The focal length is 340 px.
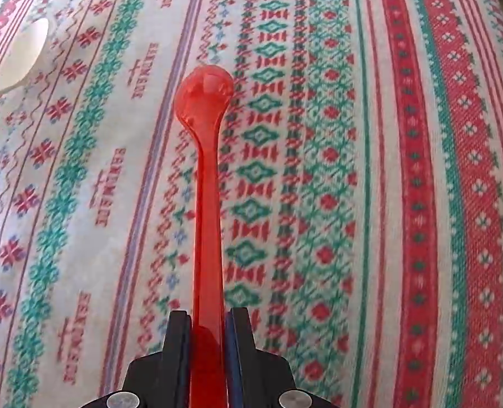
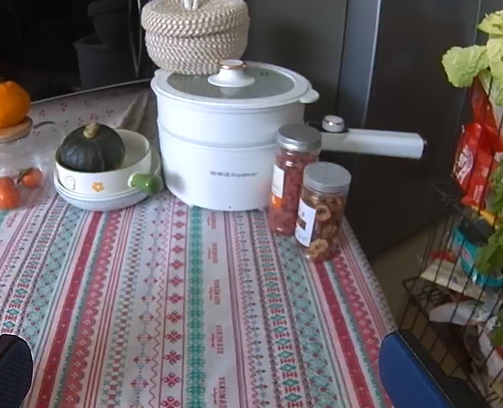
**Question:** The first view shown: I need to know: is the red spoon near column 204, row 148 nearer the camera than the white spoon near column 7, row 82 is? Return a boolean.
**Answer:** True

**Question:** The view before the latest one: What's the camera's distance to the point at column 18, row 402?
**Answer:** That's 6 inches.

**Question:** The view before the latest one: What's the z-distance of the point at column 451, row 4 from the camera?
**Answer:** Roughly 8 inches.

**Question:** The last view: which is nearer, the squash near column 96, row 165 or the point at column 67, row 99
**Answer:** Should be the squash near column 96, row 165.

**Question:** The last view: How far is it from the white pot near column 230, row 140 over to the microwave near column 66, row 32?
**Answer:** It's about 15 inches.

